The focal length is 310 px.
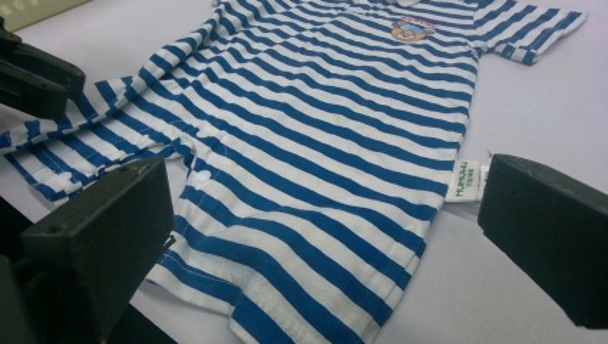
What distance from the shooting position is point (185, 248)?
0.15m

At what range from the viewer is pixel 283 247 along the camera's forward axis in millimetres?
146

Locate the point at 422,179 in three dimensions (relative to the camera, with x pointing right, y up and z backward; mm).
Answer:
(68, -5, -177)

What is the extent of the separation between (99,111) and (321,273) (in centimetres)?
20.2

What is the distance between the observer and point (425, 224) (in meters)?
0.16

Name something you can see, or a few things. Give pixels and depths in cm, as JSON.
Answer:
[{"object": "cloth", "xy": [316, 144], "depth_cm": 20.3}]

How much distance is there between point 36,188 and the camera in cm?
18.8

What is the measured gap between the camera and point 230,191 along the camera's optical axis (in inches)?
6.96

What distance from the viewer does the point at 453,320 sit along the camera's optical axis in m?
0.13

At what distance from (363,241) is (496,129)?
0.419 ft

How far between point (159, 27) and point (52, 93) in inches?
7.26

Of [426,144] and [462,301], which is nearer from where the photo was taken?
[462,301]

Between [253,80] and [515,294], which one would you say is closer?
[515,294]

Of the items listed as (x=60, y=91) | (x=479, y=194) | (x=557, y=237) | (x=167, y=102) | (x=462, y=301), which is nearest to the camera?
(x=557, y=237)

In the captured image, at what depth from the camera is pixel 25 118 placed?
0.774 feet

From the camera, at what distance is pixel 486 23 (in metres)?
0.30

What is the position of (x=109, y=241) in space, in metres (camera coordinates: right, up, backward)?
(-0.039, -0.014, -0.063)

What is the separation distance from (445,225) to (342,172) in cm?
6.3
